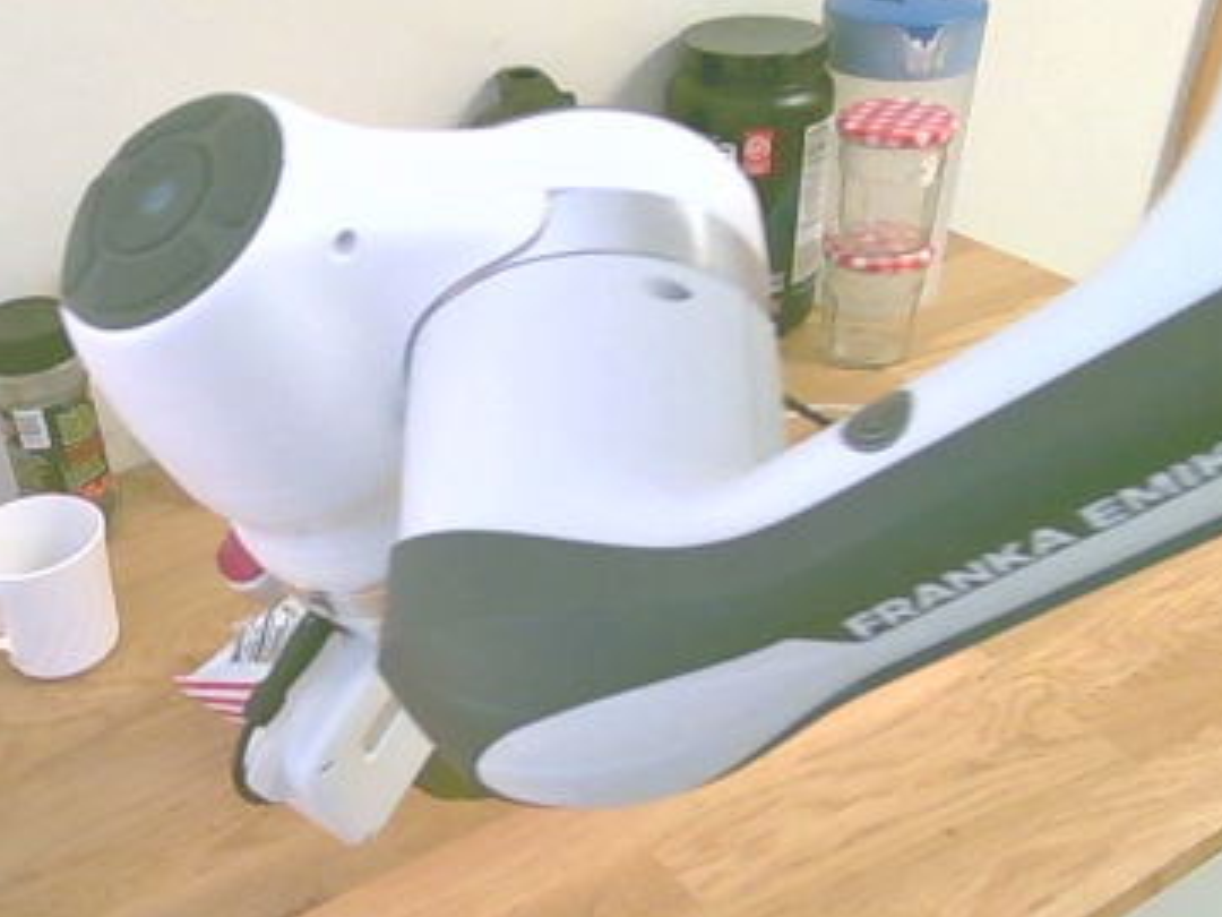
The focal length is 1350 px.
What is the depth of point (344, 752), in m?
0.46
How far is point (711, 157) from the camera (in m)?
0.34
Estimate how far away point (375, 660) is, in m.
0.46
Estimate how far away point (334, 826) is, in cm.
48.1
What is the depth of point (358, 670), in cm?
45.5
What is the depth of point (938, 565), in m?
0.25
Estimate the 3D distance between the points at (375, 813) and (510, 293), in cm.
24.4
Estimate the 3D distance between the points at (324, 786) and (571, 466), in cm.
20.9
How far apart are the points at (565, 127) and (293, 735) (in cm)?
21.7
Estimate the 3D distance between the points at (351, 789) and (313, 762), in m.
0.03
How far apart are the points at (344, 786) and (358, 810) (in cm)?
1.9
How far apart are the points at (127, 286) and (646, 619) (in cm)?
14.5
